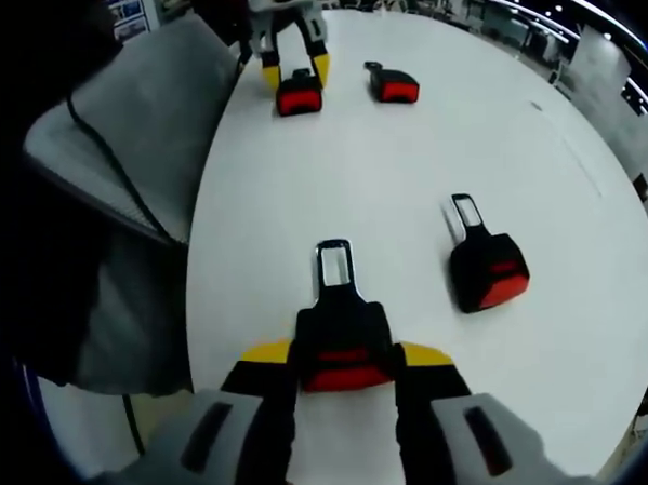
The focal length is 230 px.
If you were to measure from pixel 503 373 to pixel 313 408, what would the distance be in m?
0.13

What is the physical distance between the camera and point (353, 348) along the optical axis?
0.10 metres

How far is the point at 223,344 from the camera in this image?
0.13m

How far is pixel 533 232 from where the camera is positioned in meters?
0.14

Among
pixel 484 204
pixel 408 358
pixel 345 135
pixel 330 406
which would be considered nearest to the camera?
pixel 408 358

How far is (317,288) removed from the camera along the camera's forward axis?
143 millimetres

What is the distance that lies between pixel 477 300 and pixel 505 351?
5.7 centimetres

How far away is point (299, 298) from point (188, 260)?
0.315ft

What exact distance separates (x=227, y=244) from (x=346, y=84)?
0.26 meters

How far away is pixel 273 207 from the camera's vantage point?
173 millimetres

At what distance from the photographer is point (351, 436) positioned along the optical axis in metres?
0.10

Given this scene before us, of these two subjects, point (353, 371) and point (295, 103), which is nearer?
point (353, 371)

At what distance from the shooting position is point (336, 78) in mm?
274

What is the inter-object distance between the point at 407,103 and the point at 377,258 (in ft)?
0.69

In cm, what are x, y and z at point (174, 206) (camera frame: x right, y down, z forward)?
(-14.0, -3.4, 18.0)

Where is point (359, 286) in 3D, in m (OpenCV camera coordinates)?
(0.022, 0.028, 0.141)

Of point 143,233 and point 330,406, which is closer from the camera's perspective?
point 330,406

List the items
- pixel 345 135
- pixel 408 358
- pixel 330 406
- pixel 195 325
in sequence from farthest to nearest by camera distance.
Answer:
1. pixel 345 135
2. pixel 195 325
3. pixel 330 406
4. pixel 408 358

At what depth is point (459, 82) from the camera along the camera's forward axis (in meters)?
0.27

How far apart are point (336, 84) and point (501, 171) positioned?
9.27 inches

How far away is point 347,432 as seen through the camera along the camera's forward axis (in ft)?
0.33

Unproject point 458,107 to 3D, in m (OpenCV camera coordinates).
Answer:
(0.177, -0.184, 0.230)
